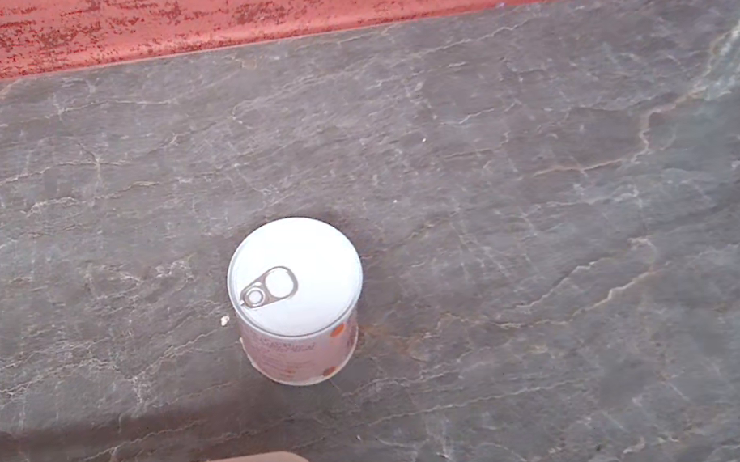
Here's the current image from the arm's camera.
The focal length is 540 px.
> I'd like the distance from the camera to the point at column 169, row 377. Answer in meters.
0.33 m
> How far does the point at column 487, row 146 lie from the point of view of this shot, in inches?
18 in
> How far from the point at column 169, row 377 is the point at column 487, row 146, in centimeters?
29 cm
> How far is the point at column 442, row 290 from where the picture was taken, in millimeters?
378 mm
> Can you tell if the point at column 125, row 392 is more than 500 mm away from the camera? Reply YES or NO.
NO
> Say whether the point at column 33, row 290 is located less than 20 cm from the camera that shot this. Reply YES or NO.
NO
